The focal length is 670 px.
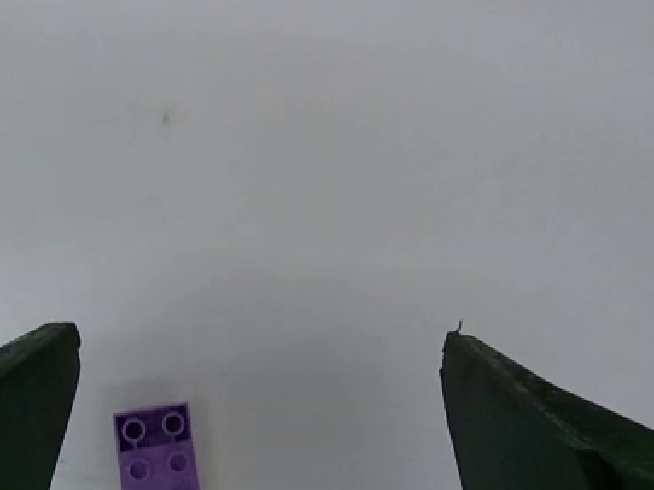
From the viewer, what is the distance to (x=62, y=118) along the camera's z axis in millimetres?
298

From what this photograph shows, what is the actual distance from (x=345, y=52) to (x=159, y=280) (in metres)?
0.153

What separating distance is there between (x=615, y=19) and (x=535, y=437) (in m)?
0.385

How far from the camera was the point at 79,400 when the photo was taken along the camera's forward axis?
0.277m

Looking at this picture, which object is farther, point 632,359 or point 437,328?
point 632,359

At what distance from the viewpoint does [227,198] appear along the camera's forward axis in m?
0.315

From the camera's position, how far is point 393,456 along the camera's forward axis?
0.317 meters

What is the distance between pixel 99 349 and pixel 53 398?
159mm

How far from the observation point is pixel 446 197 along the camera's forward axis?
35.3 cm

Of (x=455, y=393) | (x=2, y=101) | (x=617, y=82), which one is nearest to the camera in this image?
(x=455, y=393)

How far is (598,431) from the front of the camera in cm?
9.0

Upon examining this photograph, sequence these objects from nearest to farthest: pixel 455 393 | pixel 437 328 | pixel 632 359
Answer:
pixel 455 393, pixel 437 328, pixel 632 359

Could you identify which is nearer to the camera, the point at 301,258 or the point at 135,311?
the point at 135,311

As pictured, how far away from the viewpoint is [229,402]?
0.298 m

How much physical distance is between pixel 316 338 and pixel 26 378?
206 millimetres

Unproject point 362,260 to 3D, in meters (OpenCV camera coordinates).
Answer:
(0.017, 0.008, 0.332)

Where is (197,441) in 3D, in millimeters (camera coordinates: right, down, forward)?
(-57, 87, 290)

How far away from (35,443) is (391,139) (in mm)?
261

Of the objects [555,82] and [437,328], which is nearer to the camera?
[437,328]

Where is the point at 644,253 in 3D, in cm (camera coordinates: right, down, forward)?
(17.8, 0.5, 38.8)

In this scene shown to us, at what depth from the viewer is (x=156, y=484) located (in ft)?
0.867

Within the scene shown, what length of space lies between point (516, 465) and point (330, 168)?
246 mm

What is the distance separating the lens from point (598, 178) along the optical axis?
387 millimetres
